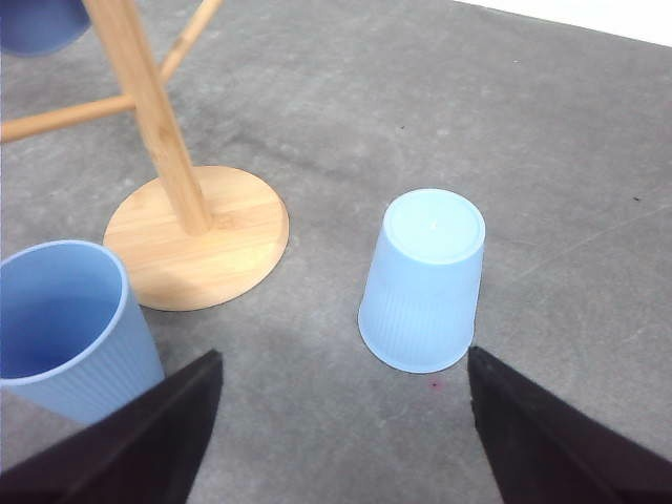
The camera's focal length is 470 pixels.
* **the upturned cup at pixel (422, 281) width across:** 0.07m
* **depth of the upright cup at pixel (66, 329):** 0.30m
